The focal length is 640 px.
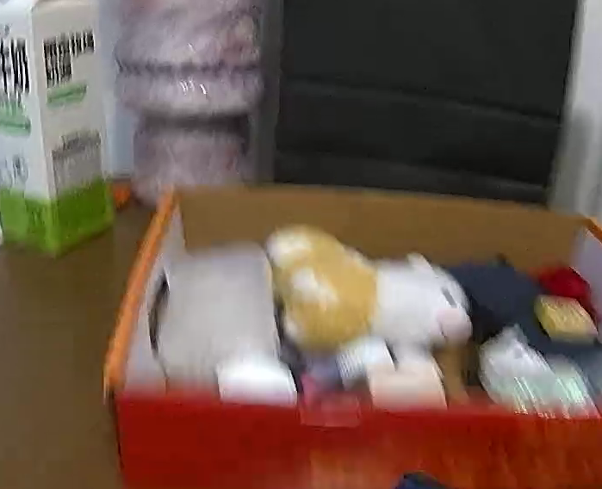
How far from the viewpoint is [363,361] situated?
0.336 meters

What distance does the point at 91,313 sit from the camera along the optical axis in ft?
1.385

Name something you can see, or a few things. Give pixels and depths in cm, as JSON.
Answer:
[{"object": "red cardboard box", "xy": [369, 440], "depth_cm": 26.4}, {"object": "black paper bag", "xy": [431, 28], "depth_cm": 51.0}, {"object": "milk carton", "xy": [45, 105], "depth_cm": 44.3}]

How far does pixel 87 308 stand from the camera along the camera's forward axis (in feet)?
1.403

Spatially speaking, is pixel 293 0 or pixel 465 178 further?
pixel 465 178

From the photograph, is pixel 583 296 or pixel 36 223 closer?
pixel 583 296

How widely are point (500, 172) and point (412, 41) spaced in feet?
0.451

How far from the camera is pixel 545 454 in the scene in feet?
0.901

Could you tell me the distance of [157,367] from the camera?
330mm

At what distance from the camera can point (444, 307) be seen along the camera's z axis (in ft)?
1.273

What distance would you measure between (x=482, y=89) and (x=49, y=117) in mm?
351

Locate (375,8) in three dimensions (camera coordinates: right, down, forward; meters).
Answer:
(0.066, -0.195, 0.506)

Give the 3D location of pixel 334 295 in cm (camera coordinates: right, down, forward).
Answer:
(1.9, 2.9, 36.7)

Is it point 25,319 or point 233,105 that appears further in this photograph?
point 233,105

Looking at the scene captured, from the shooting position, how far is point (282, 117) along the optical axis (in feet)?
1.782

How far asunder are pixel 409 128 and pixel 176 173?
8.24 inches

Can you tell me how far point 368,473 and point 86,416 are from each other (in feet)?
0.523

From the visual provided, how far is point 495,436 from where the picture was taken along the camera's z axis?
26.7cm
